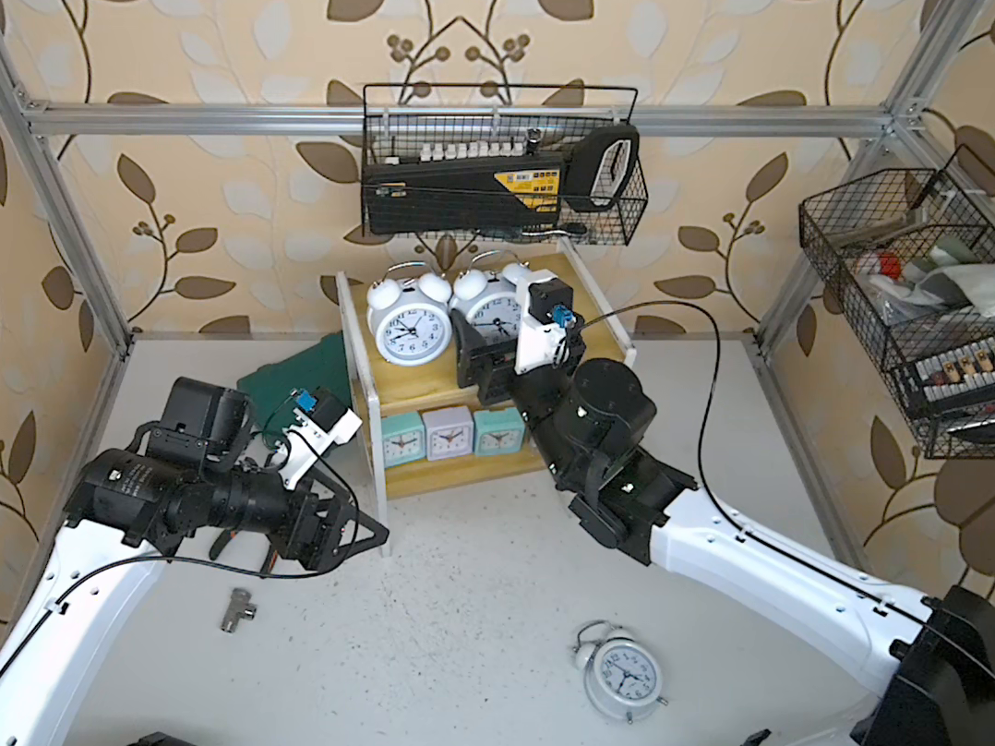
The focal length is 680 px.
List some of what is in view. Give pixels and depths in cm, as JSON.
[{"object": "white square alarm clock", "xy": [448, 432], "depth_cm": 84.7}, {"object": "teal square alarm clock", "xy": [401, 434], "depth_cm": 83.7}, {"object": "green plastic case", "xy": [266, 391], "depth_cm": 111.0}, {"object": "metal pipe fitting", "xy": [241, 606], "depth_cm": 89.8}]
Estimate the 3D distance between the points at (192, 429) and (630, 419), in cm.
34.3
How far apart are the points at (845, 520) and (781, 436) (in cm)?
15.5
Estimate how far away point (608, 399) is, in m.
0.533
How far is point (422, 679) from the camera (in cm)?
85.4
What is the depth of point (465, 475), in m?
0.864
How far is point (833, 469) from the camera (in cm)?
108.7
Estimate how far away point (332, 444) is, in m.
0.613
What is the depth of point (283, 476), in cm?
61.4
